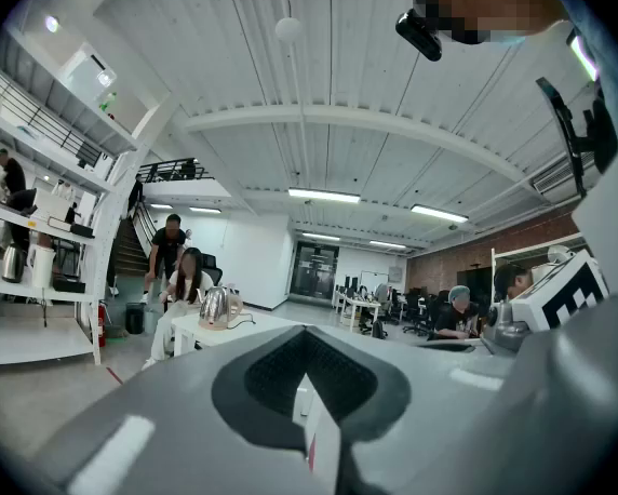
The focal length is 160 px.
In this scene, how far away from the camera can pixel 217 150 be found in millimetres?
2208

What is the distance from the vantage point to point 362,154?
199.1 centimetres

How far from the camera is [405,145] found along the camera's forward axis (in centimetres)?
166.2

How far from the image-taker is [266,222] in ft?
14.698

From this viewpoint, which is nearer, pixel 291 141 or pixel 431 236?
pixel 291 141

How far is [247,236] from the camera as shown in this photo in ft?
14.392

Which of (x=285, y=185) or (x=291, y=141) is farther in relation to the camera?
(x=285, y=185)

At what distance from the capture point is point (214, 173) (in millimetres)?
2453

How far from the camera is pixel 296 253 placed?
197.60 inches

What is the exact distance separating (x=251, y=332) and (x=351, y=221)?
403.7 cm

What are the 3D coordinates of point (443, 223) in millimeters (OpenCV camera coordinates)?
(3210, -569, 3272)

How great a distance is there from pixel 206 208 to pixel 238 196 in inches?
62.75

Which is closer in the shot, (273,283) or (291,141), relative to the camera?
(291,141)

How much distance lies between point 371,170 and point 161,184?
5.556 m

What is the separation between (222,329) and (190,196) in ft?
14.092

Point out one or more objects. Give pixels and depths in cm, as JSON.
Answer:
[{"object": "kettle", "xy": [215, 307], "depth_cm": 67.8}]

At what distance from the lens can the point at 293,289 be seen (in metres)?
4.834

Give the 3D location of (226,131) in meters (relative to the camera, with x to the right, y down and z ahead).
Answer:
(-1.131, -1.613, 1.816)
